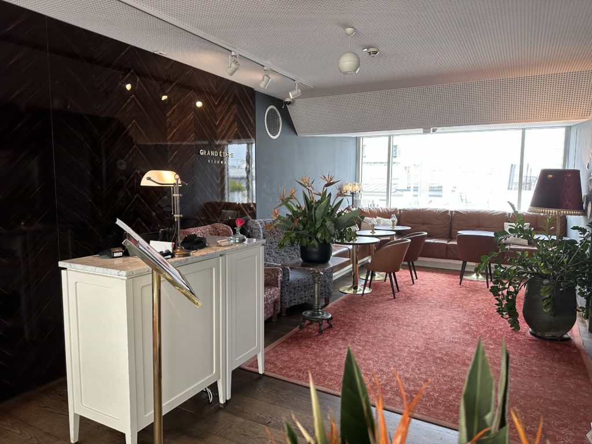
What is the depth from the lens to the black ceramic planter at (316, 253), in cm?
371.9
